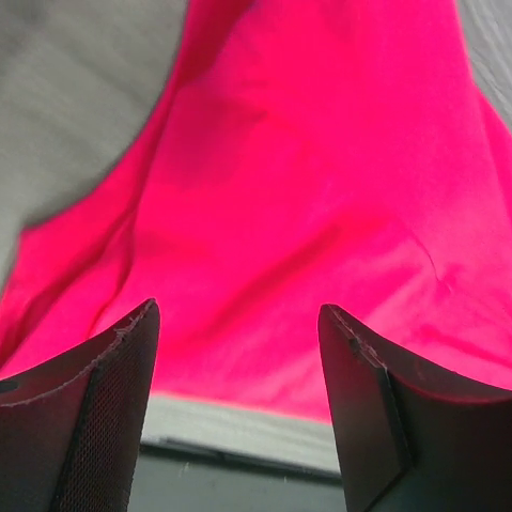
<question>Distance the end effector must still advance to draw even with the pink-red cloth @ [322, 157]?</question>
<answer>3.0 in.</answer>
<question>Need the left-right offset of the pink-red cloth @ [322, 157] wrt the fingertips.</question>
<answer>1.4 in right.</answer>
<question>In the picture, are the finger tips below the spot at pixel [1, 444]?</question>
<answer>No.</answer>
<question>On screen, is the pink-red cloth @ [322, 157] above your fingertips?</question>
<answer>Yes.</answer>
